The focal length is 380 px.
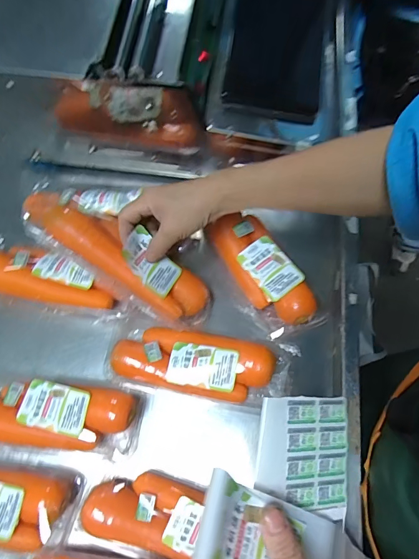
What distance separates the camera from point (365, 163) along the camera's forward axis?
0.34 metres

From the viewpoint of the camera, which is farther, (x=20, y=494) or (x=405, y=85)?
(x=405, y=85)

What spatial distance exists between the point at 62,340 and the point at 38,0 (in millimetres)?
453

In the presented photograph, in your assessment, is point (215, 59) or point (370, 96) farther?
point (370, 96)

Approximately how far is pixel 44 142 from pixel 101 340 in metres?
0.32

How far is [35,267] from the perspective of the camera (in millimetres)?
492

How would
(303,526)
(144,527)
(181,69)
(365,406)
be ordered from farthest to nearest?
(365,406) → (181,69) → (144,527) → (303,526)

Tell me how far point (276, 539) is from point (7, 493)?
1.022 ft

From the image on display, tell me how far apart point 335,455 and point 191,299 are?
0.26 metres

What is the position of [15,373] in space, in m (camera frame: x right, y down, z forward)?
(-0.254, 0.124, 0.486)

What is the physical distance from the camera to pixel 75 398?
42.1cm

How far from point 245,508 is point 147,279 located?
0.27 metres

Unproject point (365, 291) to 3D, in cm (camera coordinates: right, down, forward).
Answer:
(55.0, 4.9, 134.5)

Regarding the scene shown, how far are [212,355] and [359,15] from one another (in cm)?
67.9

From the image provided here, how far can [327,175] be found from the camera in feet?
1.15

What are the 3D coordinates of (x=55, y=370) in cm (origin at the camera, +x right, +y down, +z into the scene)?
(-20.2, 12.0, 48.7)

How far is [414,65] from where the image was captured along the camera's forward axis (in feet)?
2.10

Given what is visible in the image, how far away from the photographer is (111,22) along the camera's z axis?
1.602 feet

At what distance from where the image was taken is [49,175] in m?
0.61

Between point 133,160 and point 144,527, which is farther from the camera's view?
point 133,160

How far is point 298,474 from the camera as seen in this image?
0.876 ft

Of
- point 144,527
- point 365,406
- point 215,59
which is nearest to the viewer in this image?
point 144,527

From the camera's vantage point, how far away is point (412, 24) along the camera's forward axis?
25.32 inches
